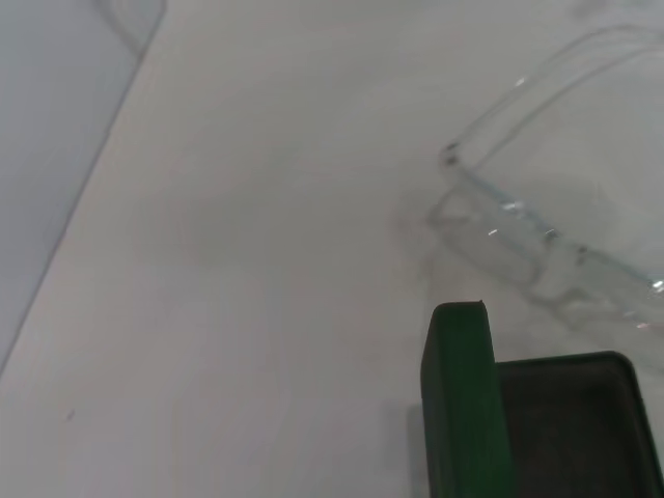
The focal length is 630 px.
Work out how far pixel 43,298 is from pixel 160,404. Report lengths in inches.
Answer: 5.2 in
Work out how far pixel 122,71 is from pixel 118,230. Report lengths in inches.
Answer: 5.4 in
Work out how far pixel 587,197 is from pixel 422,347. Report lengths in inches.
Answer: 4.3 in
